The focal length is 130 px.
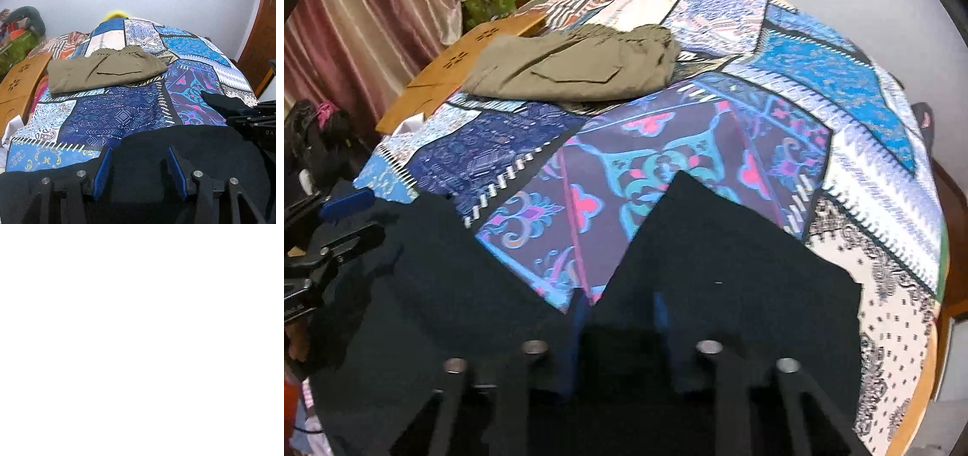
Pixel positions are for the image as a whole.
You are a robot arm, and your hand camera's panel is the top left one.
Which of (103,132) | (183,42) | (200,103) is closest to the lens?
(103,132)

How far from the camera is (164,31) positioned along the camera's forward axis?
0.580 metres

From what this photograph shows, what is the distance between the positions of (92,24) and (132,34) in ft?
3.330

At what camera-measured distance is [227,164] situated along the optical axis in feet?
0.365

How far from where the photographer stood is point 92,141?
0.189 m

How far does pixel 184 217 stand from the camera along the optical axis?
70 mm

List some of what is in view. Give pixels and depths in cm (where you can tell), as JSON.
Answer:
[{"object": "wooden lap tray", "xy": [13, 87]}, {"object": "black pants", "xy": [191, 149], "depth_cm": 13.7}, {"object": "patchwork bedspread", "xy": [106, 114], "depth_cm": 24.1}]

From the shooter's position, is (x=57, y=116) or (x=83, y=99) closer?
(x=57, y=116)

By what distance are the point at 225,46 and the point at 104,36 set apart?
206.4 cm

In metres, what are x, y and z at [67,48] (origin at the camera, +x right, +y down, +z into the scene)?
(-0.463, -0.428, 0.673)

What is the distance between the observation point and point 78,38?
0.713m

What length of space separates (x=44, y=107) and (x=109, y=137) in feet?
0.681

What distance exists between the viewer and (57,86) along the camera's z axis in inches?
10.84

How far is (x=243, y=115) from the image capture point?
17.8 centimetres

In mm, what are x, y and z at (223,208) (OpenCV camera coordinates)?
(49, 55, 45)

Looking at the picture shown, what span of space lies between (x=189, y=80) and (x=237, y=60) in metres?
2.392

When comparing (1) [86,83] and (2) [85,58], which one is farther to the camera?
(2) [85,58]

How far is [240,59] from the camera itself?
1.588 metres
